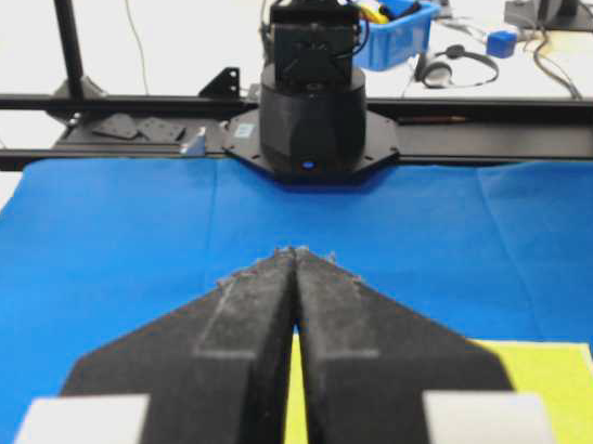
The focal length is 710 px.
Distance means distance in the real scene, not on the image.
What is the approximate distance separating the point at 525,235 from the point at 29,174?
55.0 centimetres

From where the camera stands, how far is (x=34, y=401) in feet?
0.255

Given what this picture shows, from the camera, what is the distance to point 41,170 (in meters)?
0.823

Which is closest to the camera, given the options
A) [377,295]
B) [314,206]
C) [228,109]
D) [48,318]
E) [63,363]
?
[63,363]

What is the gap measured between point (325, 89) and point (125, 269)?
0.295 m

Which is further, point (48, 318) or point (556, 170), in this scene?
point (556, 170)

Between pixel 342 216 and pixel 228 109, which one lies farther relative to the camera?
pixel 228 109

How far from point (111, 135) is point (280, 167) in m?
0.259

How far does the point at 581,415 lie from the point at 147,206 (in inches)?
27.60

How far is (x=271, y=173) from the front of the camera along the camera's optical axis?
31.37 inches

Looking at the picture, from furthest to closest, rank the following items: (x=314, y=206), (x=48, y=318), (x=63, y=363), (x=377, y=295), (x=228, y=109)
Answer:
(x=228, y=109) > (x=314, y=206) > (x=48, y=318) > (x=377, y=295) > (x=63, y=363)

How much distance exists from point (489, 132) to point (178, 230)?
461 mm

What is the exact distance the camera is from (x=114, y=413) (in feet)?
0.252

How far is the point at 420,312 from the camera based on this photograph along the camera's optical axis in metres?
0.107

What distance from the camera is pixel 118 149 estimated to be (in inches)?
34.92

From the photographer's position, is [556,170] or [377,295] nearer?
[377,295]

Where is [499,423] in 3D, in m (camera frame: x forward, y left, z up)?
(0.076, -0.022, -0.022)

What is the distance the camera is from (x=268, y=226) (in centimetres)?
71.7

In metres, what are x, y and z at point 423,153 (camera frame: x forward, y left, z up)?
(0.879, -0.158, 0.086)

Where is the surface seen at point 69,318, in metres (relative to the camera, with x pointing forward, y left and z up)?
(0.584, 0.188, -0.081)

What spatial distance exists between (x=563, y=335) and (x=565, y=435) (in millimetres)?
540

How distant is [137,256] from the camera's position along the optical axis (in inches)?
26.17

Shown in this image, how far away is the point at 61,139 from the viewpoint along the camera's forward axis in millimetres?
918
